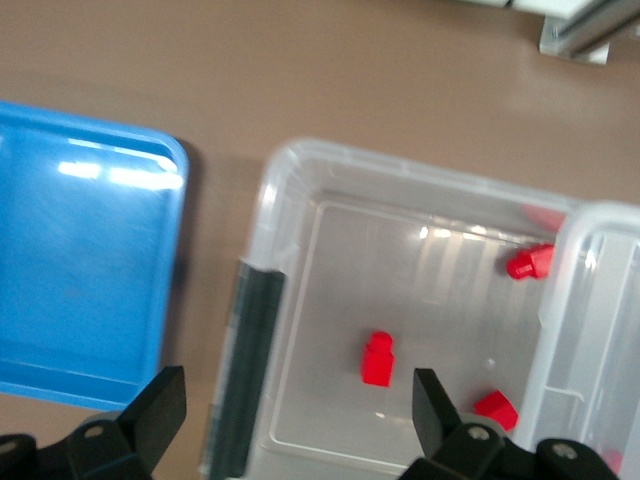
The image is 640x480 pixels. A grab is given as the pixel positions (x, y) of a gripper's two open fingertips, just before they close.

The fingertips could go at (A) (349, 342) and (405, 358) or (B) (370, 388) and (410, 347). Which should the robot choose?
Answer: A

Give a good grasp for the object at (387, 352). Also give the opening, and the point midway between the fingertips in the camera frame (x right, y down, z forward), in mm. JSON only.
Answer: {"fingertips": [[355, 349], [397, 357]], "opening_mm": 53, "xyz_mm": [64, 131, 464]}

